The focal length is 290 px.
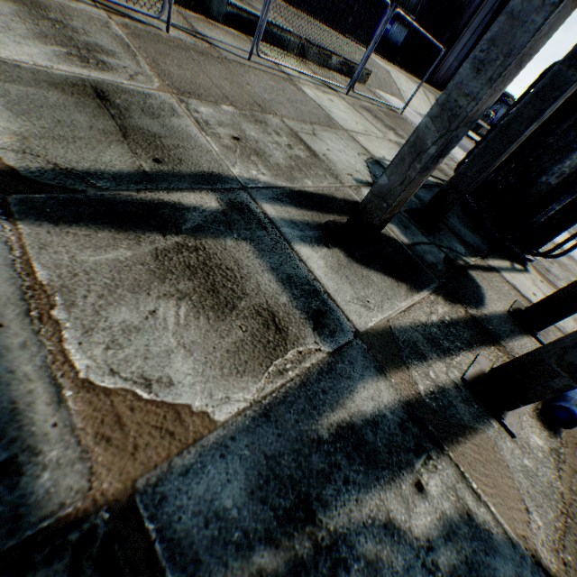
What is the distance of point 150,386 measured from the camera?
1.55 m

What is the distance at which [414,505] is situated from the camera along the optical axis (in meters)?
1.79

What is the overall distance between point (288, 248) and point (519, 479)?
107 inches

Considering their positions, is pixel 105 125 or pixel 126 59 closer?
pixel 105 125

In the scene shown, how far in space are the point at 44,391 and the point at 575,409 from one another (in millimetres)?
4361

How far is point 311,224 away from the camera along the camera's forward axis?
3311 mm

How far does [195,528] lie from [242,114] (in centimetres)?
488

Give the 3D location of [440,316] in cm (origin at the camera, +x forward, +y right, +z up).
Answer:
(329, 173, -32)

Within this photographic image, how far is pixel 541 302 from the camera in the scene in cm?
400

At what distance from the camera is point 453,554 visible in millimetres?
1709

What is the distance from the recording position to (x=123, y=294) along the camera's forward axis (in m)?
1.81

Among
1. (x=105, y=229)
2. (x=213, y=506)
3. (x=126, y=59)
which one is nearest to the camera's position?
(x=213, y=506)

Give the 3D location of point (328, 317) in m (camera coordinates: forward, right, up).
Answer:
(2.48, 0.34, -0.25)

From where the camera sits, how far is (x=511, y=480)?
2256 mm

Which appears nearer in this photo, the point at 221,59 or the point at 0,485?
the point at 0,485

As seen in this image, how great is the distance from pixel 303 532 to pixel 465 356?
2433 millimetres

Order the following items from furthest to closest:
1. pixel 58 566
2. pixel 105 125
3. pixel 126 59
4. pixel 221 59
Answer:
pixel 221 59
pixel 126 59
pixel 105 125
pixel 58 566

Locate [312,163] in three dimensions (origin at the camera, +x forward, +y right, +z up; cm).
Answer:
(441, 37, 191)

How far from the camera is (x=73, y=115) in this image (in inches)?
104

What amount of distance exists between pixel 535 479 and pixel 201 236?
3.41m

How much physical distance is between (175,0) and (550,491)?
11168 millimetres

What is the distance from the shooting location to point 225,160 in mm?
3355
